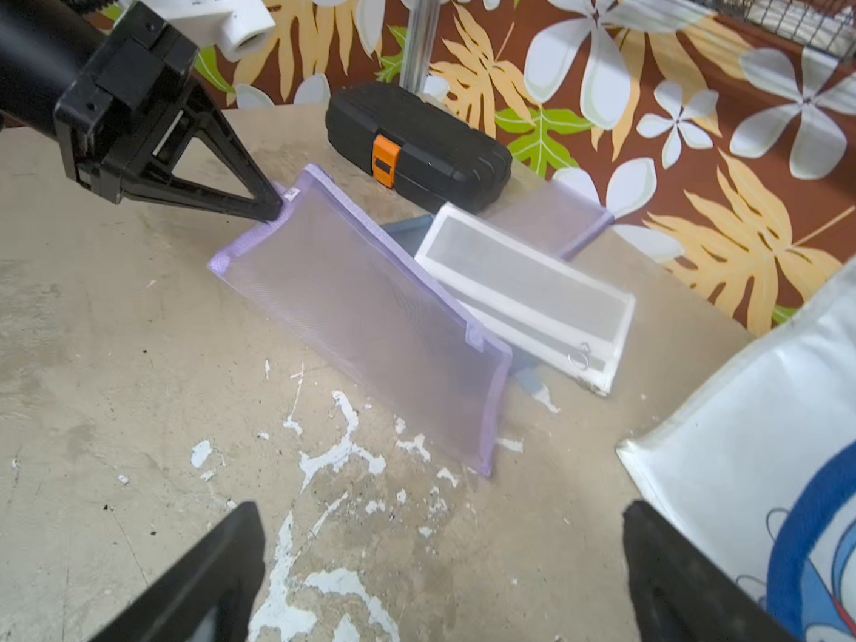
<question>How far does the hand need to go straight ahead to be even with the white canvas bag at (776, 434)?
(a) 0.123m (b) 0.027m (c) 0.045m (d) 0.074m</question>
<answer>(a)</answer>
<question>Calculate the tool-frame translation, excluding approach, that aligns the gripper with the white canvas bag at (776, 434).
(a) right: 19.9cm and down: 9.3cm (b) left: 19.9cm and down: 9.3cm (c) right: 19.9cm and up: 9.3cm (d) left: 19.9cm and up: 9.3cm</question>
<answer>(a)</answer>
